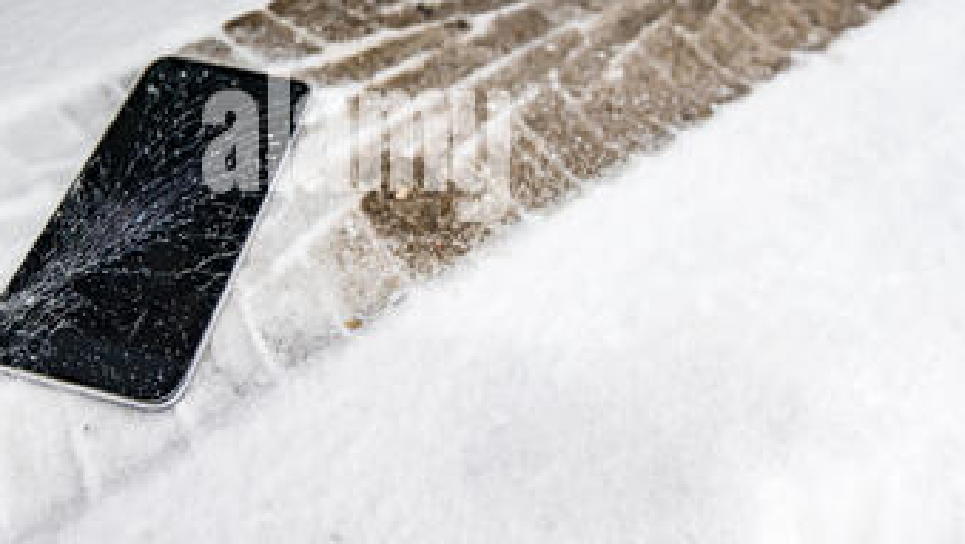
**Give me the range from the camera to the smartphone at 149,234.**
45.7 cm

**What distance separates point 340,163 from the smartphone at 149,234?**
7.9 cm

**So how far away from us is point 368,411 in this picture?**
41.4 cm

**does point 431,229 sit further than 29 cm away from the lens
Write 1 for yes and 0 for no.**
1

